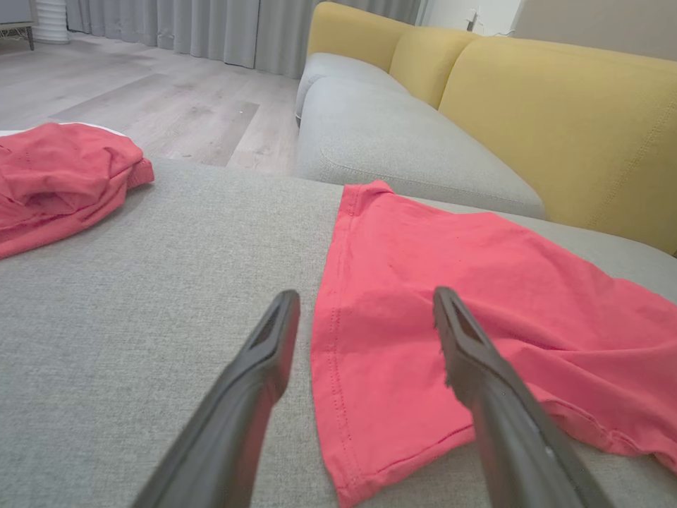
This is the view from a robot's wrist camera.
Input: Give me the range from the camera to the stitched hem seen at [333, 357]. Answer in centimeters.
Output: 22
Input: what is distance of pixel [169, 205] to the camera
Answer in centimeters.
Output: 34
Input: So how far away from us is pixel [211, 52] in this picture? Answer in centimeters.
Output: 337
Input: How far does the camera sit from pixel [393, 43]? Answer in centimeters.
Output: 258
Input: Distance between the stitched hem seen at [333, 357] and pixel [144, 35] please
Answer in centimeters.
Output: 406
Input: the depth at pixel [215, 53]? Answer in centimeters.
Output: 338
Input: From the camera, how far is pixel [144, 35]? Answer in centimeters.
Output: 326
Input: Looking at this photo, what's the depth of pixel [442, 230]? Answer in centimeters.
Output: 34
